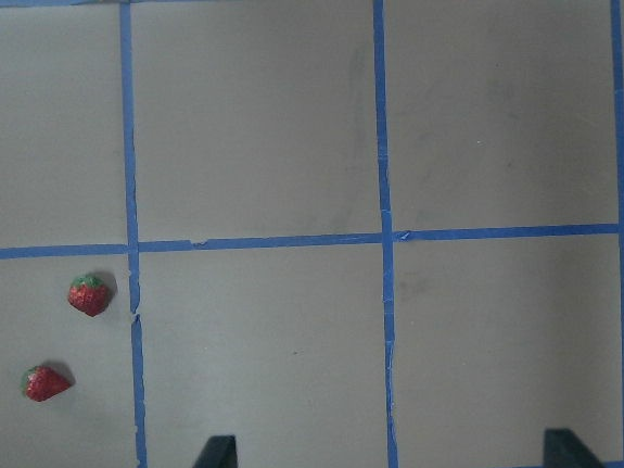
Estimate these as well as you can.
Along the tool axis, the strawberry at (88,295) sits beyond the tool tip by 29.1 centimeters.
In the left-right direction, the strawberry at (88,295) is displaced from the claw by 24.9 centimeters left.
